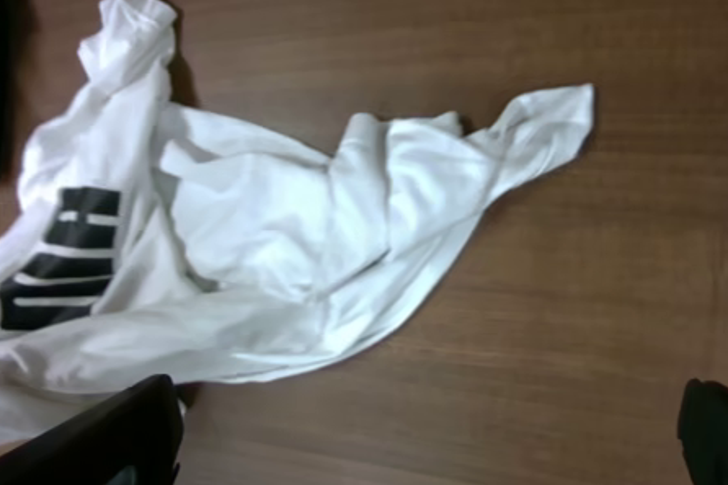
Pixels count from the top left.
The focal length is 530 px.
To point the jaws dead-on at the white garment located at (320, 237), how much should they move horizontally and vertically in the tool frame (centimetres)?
Left: 8.9 cm; down: 10.8 cm
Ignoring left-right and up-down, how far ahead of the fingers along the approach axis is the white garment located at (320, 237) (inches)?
About 10.7 in
